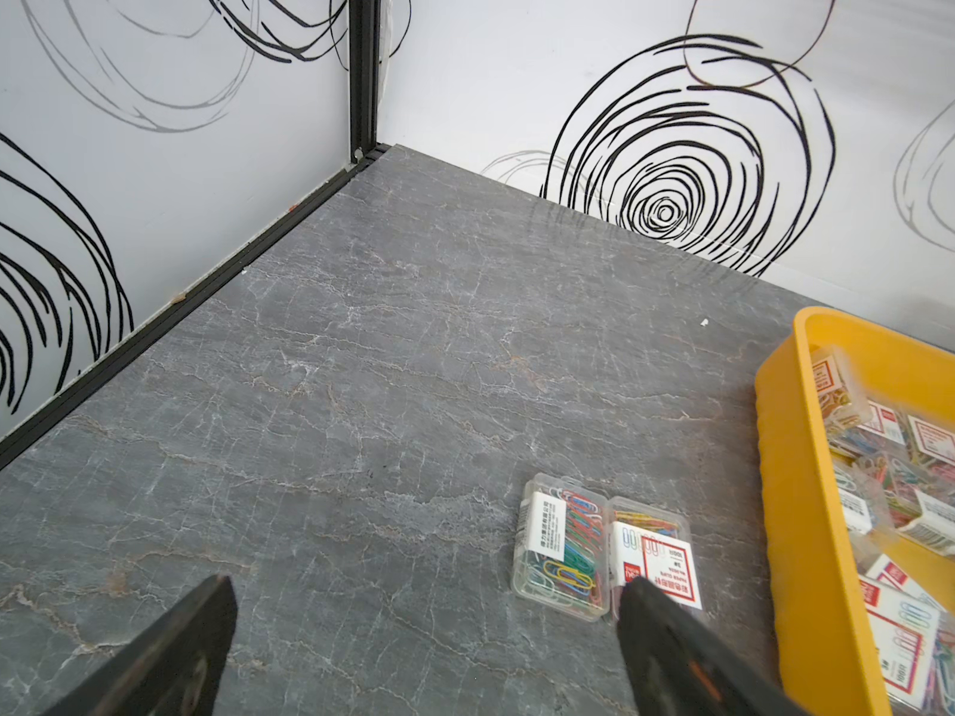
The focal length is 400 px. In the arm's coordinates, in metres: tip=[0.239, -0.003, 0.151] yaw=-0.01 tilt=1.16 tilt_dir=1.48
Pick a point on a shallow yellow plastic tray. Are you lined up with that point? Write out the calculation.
Shallow yellow plastic tray: pixel (831, 667)
Spot straight below the gripper: (380, 657)
Error right in the image: about 0.211 m
Error up in the image: about -0.008 m
Image right, in the arm's axes = (cos(yaw), sin(yaw)) = (cos(-0.01), sin(-0.01)) = (1.000, -0.010)
Image up, in the arm's axes = (-sin(yaw), cos(yaw)) = (0.010, 1.000)
Move = error right * image right + error up * image up = 0.211 * (1.000, -0.010) + (-0.008) * (0.010, 1.000) = (0.211, -0.010) m
Target = tip + move = (0.239, -0.003) + (0.211, -0.010) = (0.450, -0.013) m
Length of the move = sqrt(0.211^2 + (-0.010)^2) = 0.211 m
Lined up (within 0.02 m)? 0.211 >= 0.02, so no
